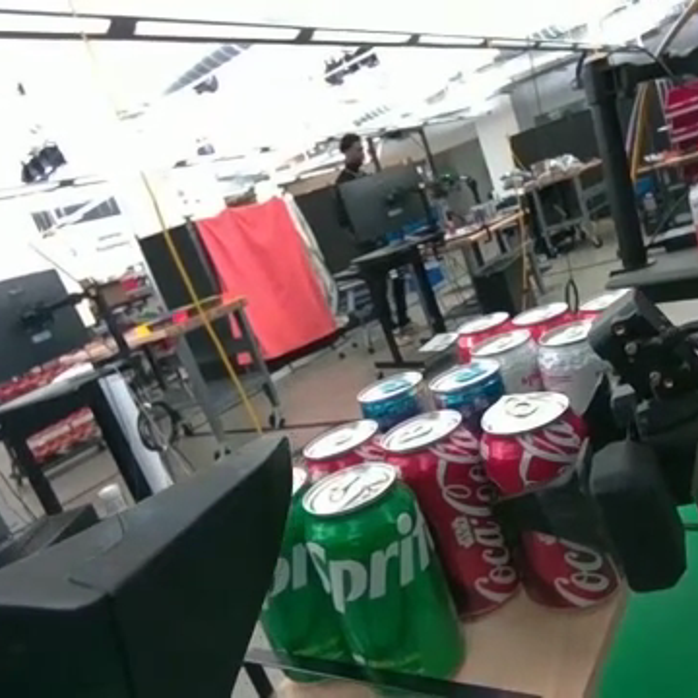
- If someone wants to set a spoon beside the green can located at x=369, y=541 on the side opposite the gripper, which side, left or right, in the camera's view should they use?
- left
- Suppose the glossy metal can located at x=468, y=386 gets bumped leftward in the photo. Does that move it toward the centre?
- yes
